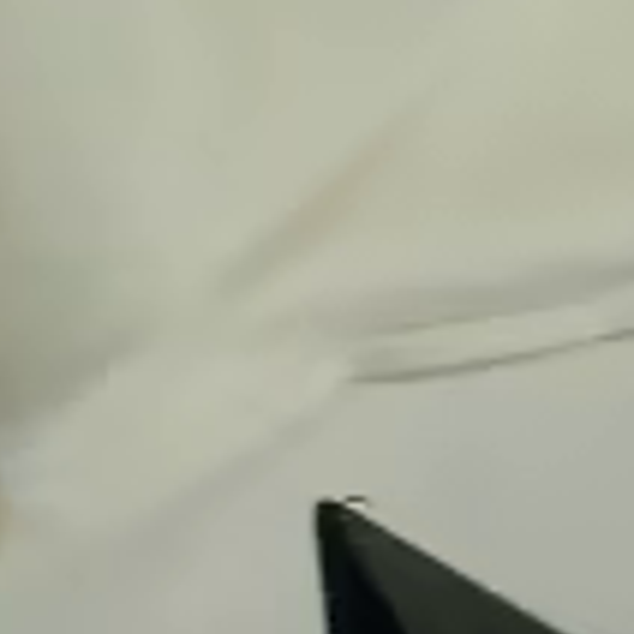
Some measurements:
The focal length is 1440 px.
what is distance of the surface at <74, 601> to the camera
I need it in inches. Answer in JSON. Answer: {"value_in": 11}
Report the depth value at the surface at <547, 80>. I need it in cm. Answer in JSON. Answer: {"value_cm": 28}
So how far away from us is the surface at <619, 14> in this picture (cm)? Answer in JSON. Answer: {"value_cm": 28}
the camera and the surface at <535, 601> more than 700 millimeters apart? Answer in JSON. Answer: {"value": false}
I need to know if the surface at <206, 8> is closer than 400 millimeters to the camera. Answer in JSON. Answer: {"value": true}
